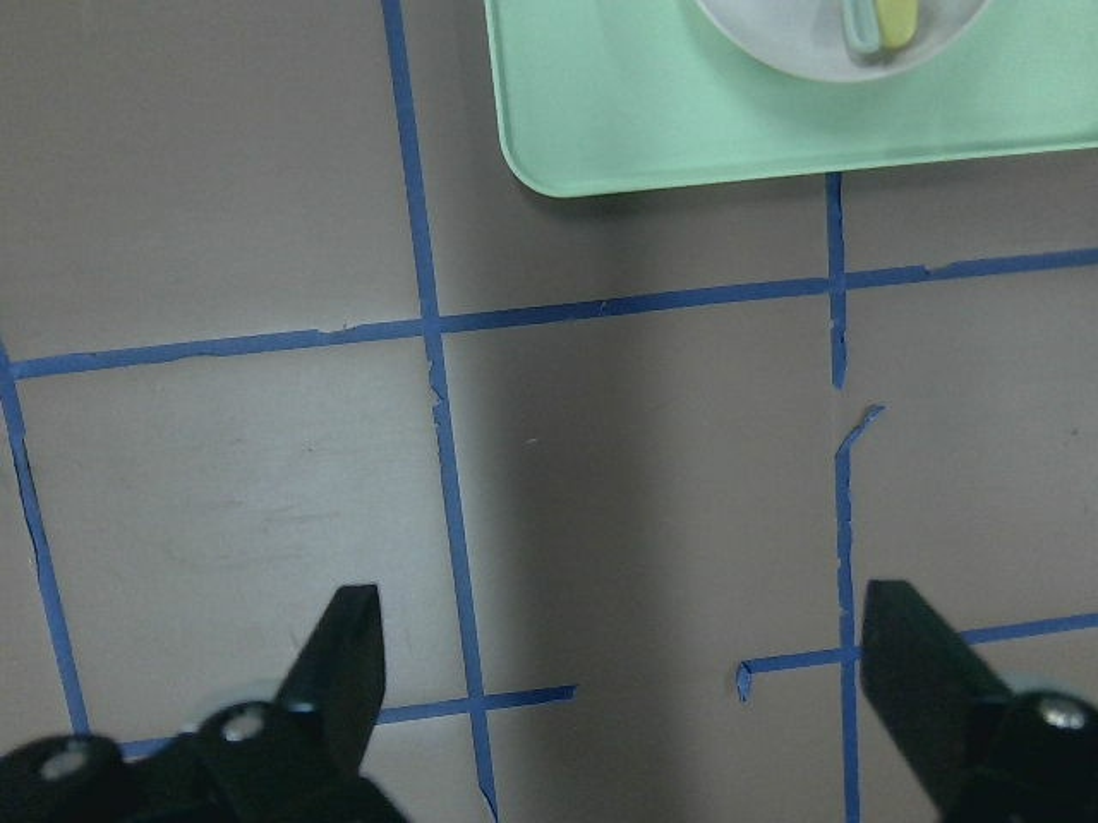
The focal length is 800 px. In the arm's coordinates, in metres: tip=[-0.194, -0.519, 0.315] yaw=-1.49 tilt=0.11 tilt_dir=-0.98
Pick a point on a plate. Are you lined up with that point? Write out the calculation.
Plate: at (795, 35)
Spot straight below the gripper: (542, 395)
Offset right in the image ~ 0.141 m
Offset up in the image ~ 0.197 m
Image right, in the arm's axes = (cos(yaw), sin(yaw)) = (cos(-1.49), sin(-1.49)) = (0.081, -0.997)
Image up, in the arm's axes = (-sin(yaw), cos(yaw)) = (0.997, 0.081)
Move = offset right * image right + offset up * image up = 0.141 * (0.081, -0.997) + 0.197 * (0.997, 0.081) = (0.208, -0.125) m
New position = tip + move = (-0.194, -0.519) + (0.208, -0.125) = (0.014, -0.644) m
Length of the move = sqrt(0.208**2 + (-0.125)**2) = 0.243 m
Lined up (within 0.02 m)? 0.243 >= 0.02, so no
